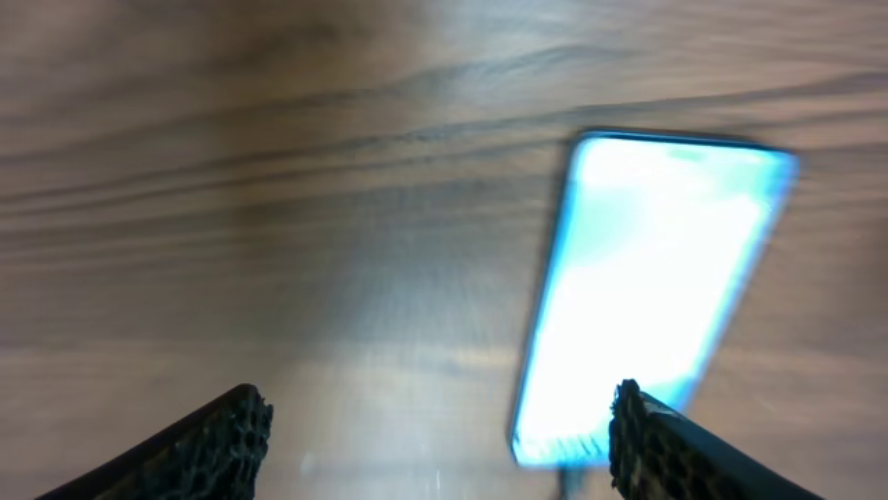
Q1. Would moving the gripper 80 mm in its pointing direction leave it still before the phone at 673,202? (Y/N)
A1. N.

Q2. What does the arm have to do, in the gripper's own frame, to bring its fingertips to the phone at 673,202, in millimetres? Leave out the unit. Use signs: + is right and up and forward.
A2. (+73, +24, +64)

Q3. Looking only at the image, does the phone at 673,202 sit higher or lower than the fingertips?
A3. Higher.

